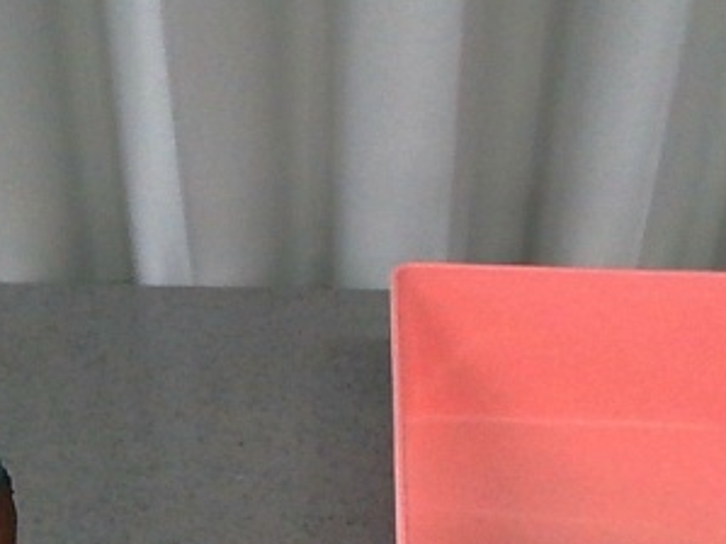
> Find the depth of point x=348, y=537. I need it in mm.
Approx. 512 millimeters
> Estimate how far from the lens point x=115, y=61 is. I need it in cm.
Approx. 67.0 centimeters
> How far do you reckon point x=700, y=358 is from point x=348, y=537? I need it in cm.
Approx. 23.5 centimeters
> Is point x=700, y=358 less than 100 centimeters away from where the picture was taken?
Yes
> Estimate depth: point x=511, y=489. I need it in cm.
Approx. 54.4 centimeters
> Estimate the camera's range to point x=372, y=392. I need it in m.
Approx. 0.632 meters
